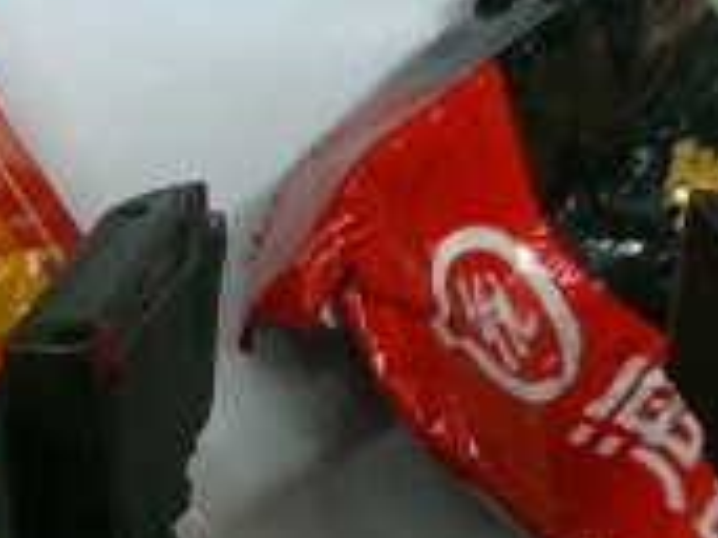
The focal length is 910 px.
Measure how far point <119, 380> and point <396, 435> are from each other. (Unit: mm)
About 71 millimetres

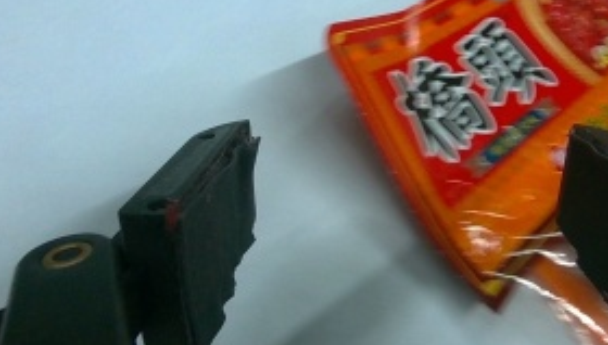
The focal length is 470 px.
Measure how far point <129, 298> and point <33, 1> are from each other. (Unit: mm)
About 127 millimetres

